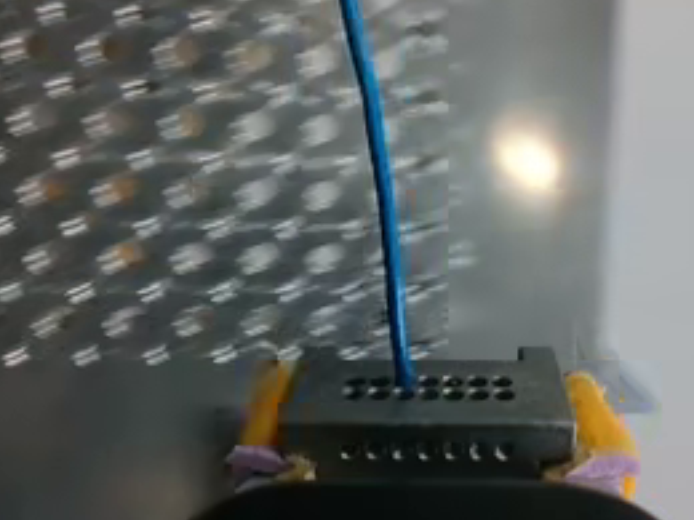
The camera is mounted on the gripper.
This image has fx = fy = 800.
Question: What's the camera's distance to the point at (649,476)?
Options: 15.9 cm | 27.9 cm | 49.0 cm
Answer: 27.9 cm

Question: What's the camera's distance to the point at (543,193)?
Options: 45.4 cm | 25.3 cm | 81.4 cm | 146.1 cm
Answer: 25.3 cm

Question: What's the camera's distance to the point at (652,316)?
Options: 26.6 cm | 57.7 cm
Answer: 26.6 cm

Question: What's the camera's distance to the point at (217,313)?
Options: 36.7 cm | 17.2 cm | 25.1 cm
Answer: 25.1 cm

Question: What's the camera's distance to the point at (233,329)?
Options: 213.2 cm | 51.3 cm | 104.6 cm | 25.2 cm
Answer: 25.2 cm

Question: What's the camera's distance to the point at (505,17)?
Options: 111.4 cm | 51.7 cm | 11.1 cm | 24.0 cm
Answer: 24.0 cm

